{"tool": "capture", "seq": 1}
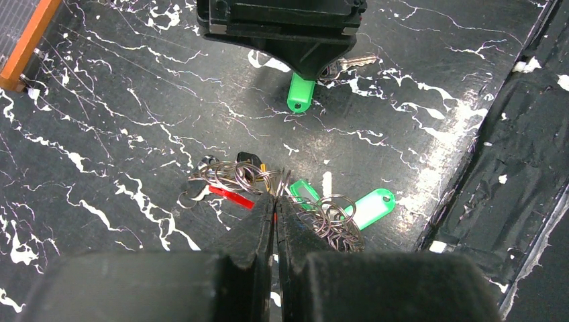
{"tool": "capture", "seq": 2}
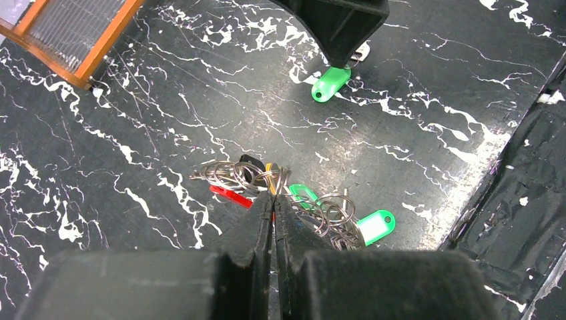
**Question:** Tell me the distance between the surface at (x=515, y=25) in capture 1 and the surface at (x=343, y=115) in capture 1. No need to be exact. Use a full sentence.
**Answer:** The distance of the surface at (x=515, y=25) in capture 1 from the surface at (x=343, y=115) in capture 1 is about 16 cm.

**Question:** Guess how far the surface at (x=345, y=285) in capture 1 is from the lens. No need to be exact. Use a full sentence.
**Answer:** Along the camera's viewing axis, the surface at (x=345, y=285) in capture 1 is 3 cm out.

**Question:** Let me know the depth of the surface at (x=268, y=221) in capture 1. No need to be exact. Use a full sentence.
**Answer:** The range from the camera to the surface at (x=268, y=221) in capture 1 is 10 cm.

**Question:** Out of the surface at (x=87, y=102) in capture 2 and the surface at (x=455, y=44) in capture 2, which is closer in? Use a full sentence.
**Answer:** When the surface at (x=87, y=102) in capture 2 and the surface at (x=455, y=44) in capture 2 are compared by distance to the camera, the closer is the surface at (x=455, y=44) in capture 2.

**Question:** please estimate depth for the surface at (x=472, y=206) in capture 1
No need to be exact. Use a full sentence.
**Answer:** The surface at (x=472, y=206) in capture 1 lies at roughly 23 cm from the camera.

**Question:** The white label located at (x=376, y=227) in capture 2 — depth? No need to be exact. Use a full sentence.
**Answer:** Along the camera's viewing axis, the white label located at (x=376, y=227) in capture 2 is 26 cm out.

